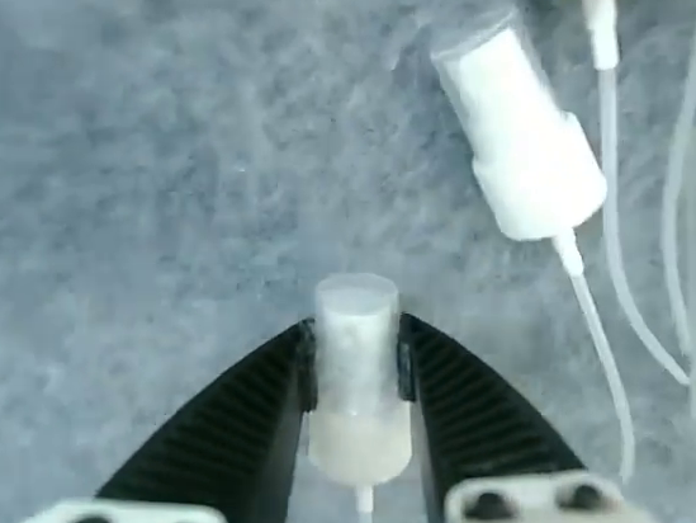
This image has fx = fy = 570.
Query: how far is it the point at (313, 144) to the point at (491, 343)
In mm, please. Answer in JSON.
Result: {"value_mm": 73}
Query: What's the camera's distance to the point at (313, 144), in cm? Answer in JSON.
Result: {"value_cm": 12.4}
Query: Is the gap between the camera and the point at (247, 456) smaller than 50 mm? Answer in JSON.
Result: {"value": false}
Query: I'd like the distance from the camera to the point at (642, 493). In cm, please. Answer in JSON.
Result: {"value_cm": 18.9}
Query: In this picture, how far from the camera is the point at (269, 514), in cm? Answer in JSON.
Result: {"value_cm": 9.3}
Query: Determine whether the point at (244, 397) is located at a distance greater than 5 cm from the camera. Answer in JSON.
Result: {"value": true}
